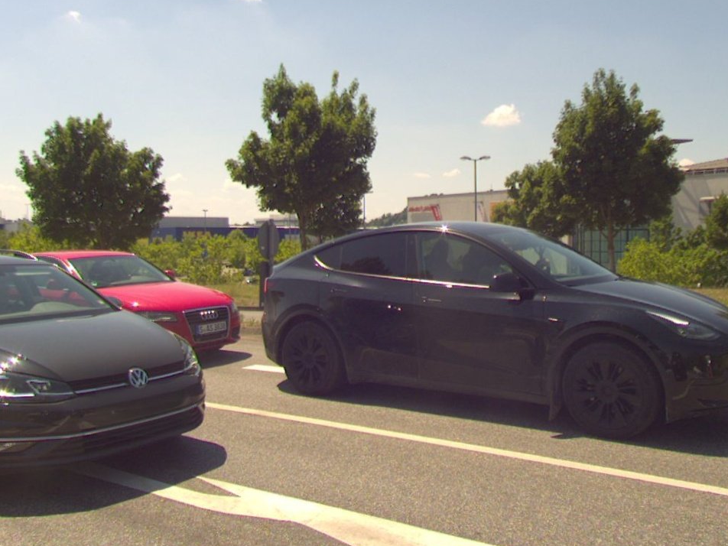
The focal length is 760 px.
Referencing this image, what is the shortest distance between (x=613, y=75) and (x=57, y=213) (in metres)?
26.4

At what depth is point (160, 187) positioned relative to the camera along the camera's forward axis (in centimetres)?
3934

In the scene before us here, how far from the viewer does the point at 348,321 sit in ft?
22.9

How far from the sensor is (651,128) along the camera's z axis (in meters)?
28.2

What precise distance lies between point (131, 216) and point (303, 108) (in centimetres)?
1394

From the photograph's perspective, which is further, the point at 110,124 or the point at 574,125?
the point at 110,124

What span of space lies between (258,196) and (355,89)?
223 inches

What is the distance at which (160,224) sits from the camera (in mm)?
40024

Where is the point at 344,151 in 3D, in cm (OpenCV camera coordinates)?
(-72, -433, 2766)

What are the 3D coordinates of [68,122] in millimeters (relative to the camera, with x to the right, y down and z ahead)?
(-15041, -7444, 38586)

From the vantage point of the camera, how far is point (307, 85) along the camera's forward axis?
1159 inches

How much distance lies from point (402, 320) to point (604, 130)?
79.9 feet

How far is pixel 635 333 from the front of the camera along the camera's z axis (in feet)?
17.9

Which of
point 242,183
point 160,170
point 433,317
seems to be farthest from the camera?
point 160,170

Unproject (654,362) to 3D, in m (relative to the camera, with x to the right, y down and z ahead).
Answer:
(2.06, 0.61, 5.44)

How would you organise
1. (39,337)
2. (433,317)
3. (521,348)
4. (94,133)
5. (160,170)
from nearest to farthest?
(39,337) < (521,348) < (433,317) < (94,133) < (160,170)

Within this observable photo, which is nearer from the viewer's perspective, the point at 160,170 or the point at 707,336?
the point at 707,336

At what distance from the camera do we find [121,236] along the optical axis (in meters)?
39.8

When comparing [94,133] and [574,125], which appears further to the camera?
[94,133]

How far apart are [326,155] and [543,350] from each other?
23269 millimetres

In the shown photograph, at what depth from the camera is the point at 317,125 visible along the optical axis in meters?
28.5

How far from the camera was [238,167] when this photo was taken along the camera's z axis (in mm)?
27776

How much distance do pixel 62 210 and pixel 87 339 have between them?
35.1 meters
